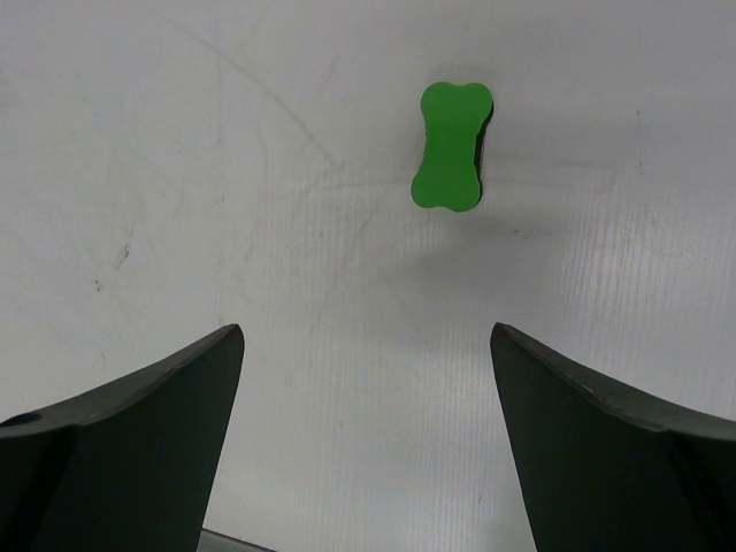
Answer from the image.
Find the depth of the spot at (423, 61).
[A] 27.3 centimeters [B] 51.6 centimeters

[A] 27.3 centimeters

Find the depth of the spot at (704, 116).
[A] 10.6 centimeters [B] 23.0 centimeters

[B] 23.0 centimeters

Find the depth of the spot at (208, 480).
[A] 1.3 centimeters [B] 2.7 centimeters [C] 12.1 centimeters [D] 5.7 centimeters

[C] 12.1 centimeters

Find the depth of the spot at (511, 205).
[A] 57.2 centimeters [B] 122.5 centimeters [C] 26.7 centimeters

[C] 26.7 centimeters

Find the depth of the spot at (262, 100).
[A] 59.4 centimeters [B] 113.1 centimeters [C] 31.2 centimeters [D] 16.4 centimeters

[C] 31.2 centimeters

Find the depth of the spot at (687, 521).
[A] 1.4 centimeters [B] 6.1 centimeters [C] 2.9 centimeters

[B] 6.1 centimeters

